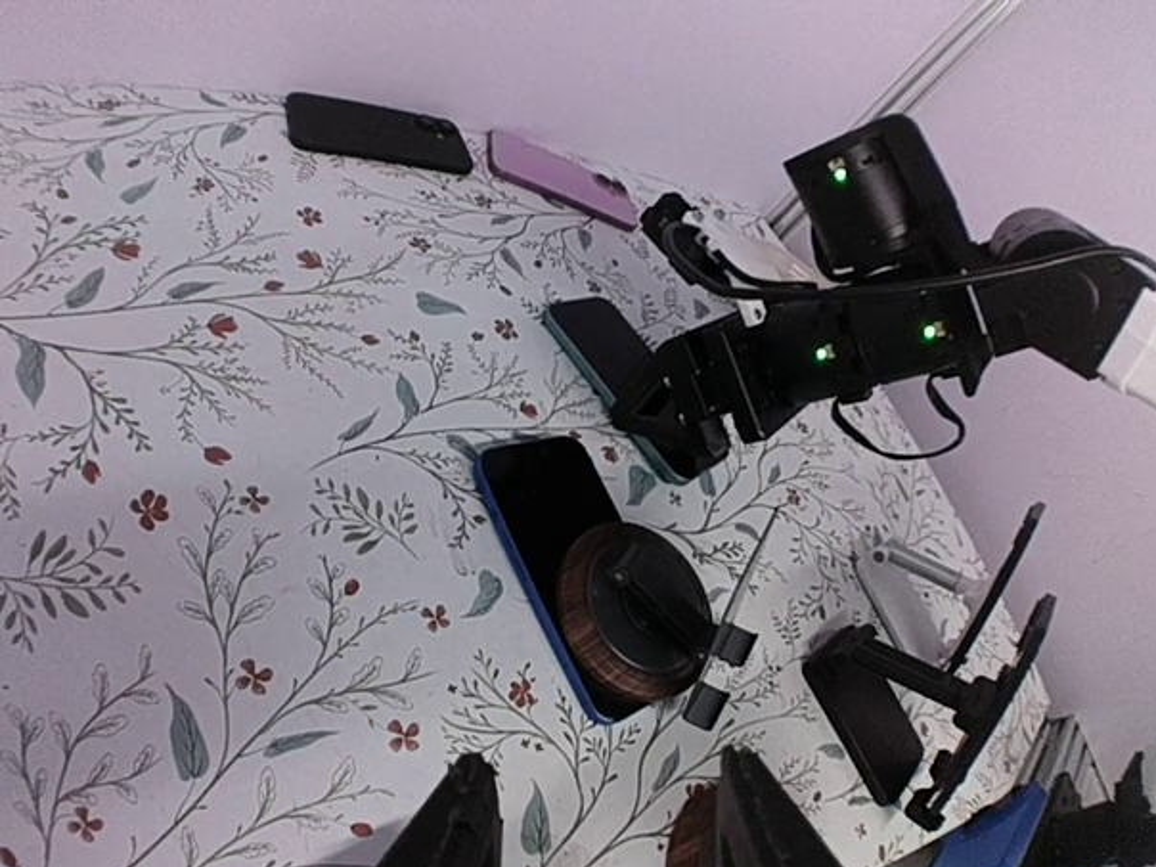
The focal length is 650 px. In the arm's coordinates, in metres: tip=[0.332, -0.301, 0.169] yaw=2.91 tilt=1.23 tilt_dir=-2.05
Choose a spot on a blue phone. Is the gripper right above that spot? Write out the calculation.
Blue phone: at (542, 489)
Where the gripper would land: (357, 836)
Gap right in the picture ≈ 0.059 m
Gap up in the picture ≈ 0.176 m
Picture right, in the arm's axes = (cos(yaw), sin(yaw)) = (cos(2.91), sin(2.91)) = (-0.973, 0.230)
Picture up, in the arm's axes = (-sin(yaw), cos(yaw)) = (-0.230, -0.973)
Move = gap right × picture right + gap up × picture up = 0.059 × (-0.973, 0.230) + 0.176 × (-0.230, -0.973) = (-0.098, -0.158) m
New position = tip + move = (0.332, -0.301) + (-0.098, -0.158) = (0.234, -0.459) m
Distance to move = √((-0.098)² + (-0.158)²) = 0.186 m
Lined up (within 0.02 m)? 0.186 ≥ 0.02, so no
